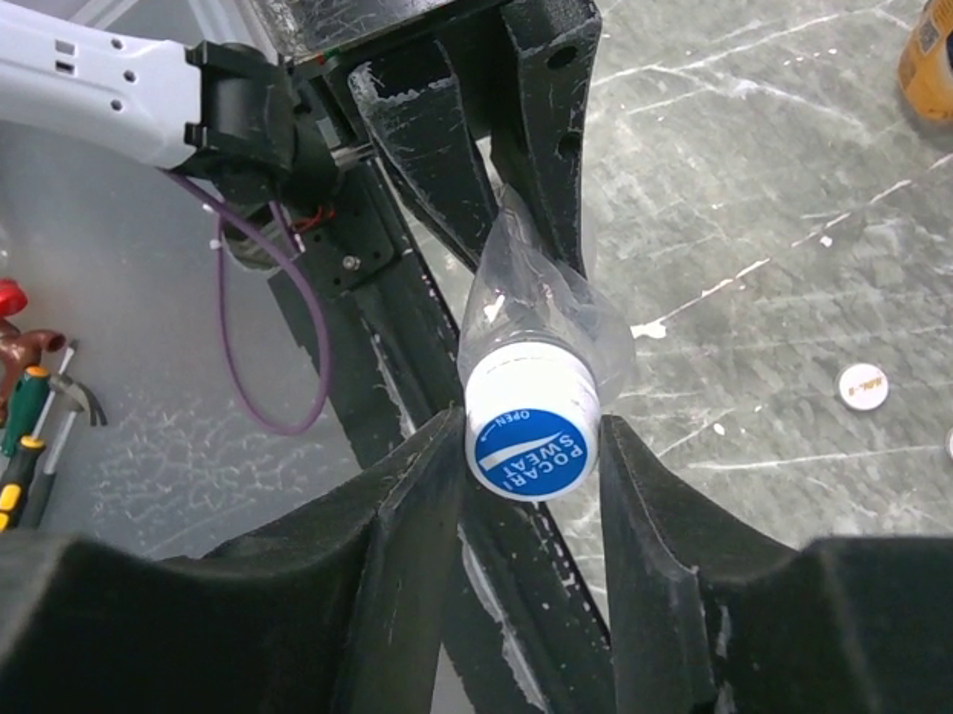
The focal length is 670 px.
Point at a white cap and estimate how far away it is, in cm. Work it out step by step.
Position in the image: (531, 386)
Edge pixels: (533, 341), (533, 500)
Span in the image = 500 - 341 = 159 px
Physical span ~ 3.6 cm
Depth = focal length * physical span / span in the image = 670 * 3.6 / 159 = 15.2 cm
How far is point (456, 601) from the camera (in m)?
0.488
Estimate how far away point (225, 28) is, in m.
0.579
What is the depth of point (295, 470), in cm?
53.5
